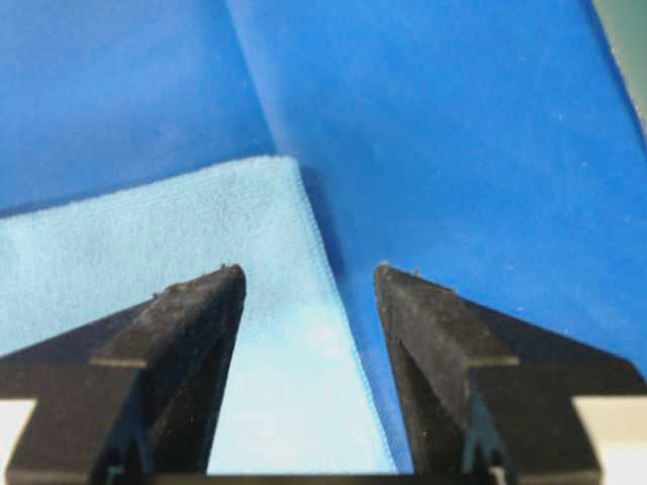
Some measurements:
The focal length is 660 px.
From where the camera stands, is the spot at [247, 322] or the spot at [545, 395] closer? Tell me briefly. I'd say the spot at [545, 395].
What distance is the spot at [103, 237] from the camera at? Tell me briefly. That's 24.6cm.
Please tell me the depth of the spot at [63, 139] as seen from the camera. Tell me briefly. Estimated at 25.3cm.
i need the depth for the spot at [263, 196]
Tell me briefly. 25.8cm from the camera.
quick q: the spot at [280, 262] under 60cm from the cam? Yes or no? yes
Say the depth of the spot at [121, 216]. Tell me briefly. It's about 24.9cm away.
